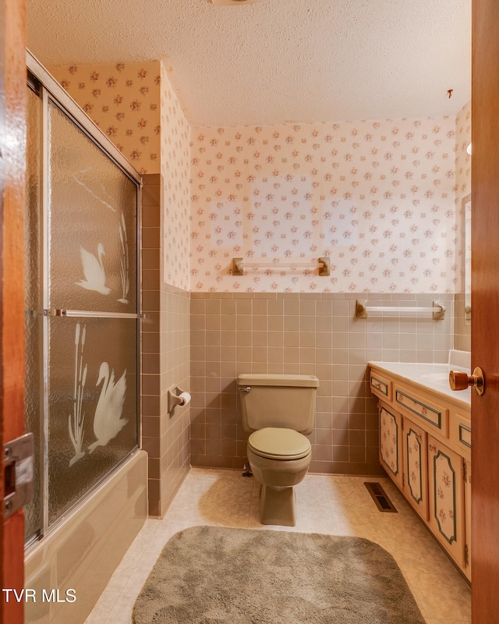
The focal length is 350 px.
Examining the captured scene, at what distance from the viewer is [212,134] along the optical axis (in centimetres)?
254

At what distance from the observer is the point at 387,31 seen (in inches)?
66.9

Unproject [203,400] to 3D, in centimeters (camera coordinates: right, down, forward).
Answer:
(-33, 64, 252)

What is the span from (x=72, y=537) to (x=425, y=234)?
255cm

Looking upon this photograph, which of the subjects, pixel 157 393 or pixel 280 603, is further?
pixel 157 393

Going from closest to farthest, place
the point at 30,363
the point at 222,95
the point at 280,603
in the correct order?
the point at 30,363 → the point at 280,603 → the point at 222,95

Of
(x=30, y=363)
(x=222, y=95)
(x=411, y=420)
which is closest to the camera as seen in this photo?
(x=30, y=363)

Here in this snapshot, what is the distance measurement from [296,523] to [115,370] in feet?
4.07

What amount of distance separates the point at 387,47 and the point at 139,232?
160 centimetres

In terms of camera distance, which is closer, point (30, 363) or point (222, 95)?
point (30, 363)

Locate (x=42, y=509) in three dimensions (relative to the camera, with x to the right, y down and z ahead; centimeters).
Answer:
(-64, 61, 109)

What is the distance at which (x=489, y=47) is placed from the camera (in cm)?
77

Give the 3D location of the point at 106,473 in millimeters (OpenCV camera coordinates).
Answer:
(-621, 698, 1515)

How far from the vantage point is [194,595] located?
53.1 inches

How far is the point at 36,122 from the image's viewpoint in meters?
1.07

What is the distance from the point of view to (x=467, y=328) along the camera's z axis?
220 cm

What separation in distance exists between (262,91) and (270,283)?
120 centimetres

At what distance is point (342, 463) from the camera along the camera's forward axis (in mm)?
2432

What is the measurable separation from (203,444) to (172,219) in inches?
62.0

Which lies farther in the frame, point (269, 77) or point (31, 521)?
point (269, 77)

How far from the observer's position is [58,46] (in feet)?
5.94

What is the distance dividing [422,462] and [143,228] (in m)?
1.86

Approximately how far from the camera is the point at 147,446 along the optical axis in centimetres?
189
